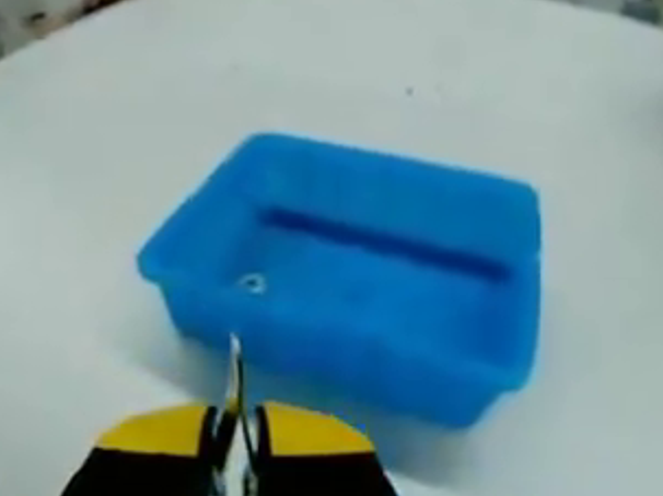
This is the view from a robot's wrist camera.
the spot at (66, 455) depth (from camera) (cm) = 17
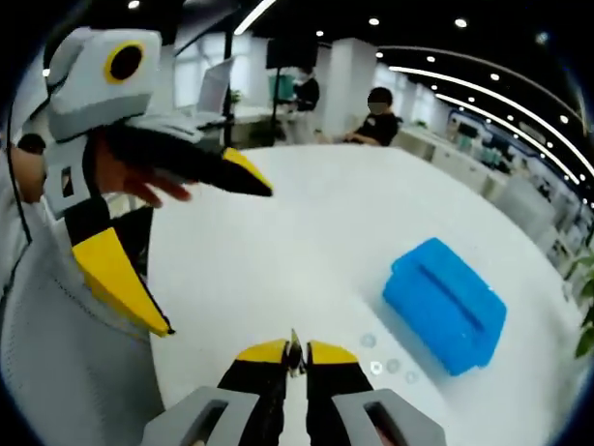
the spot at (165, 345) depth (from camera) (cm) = 16
